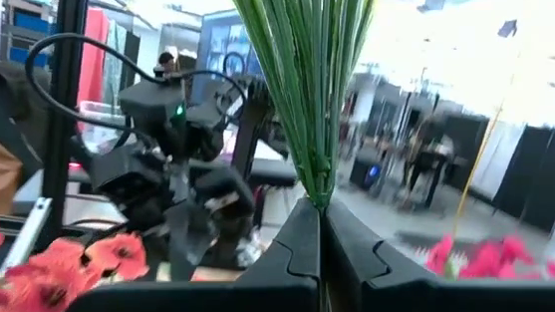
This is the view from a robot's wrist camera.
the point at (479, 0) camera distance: 399 centimeters
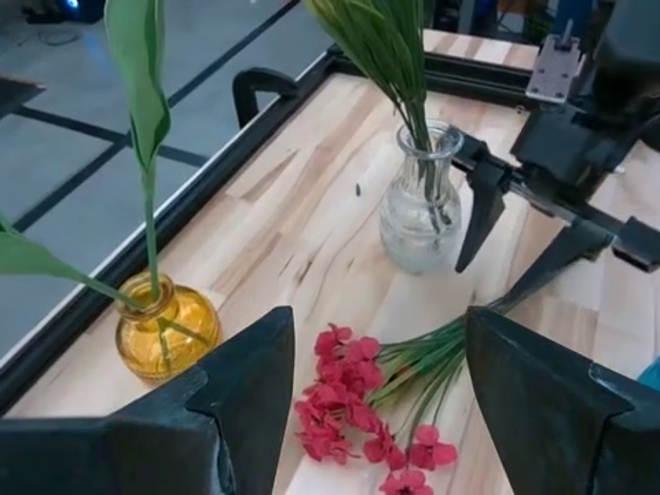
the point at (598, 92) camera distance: 30 centimeters
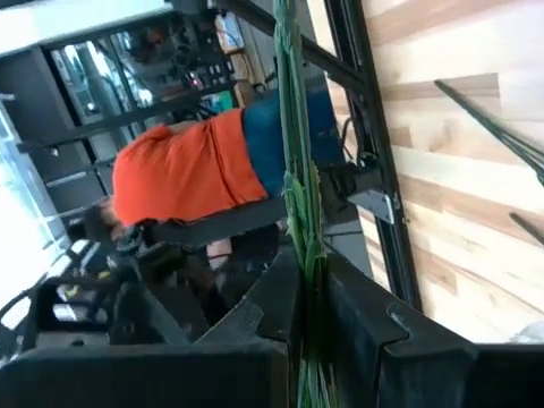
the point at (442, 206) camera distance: 48 centimeters
